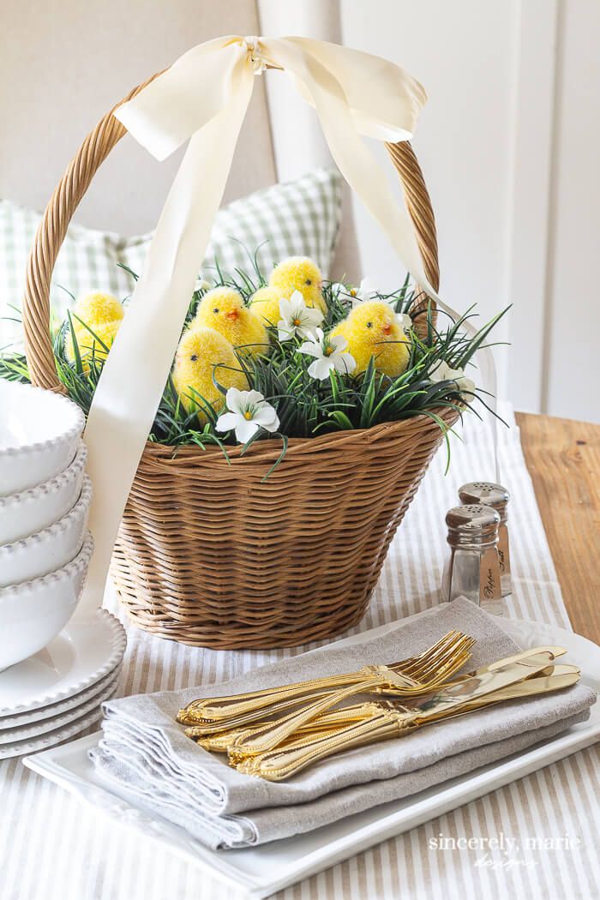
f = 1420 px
Query: So how far away from us is the ribbon tail located at (x=153, y=329) in this picture, in cm?
Result: 98.8 centimeters
Query: Depth to the wicker basket, please. Answer in cm.
Result: 95.5 centimeters
Query: what is distance between the cream satin ribbon located at (x=192, y=216) and the spot at pixel (x=60, y=563)
Answer in cm.
Result: 27.4 centimeters
Query: What's the z-distance of the silver shaker lid located at (x=472, y=525) from the camera, in cm?
Result: 103.1 centimeters
Query: The silver shaker lid located at (x=472, y=525) and the spot at pixel (x=366, y=94): distance, in cm?
Result: 32.7 centimeters
Query: What's the camera's distance to the spot at pixel (x=60, y=563), in cm?
Result: 90.4 centimeters
Query: How far into the scene is the spot at pixel (x=63, y=513), counting from the camera, in cm?
Result: 90.3 centimeters
